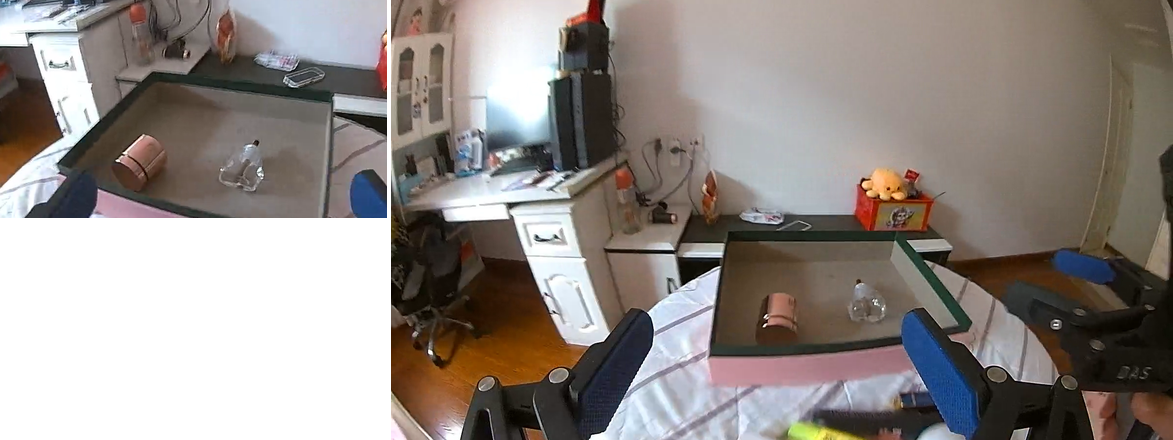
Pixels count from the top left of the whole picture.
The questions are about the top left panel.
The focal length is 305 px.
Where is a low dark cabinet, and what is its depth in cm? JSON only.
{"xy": [375, 89], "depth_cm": 108.6}
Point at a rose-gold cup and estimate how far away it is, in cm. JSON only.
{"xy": [139, 161], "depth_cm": 30.9}
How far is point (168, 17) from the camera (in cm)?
141.4
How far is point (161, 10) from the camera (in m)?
1.41
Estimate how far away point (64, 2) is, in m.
1.23
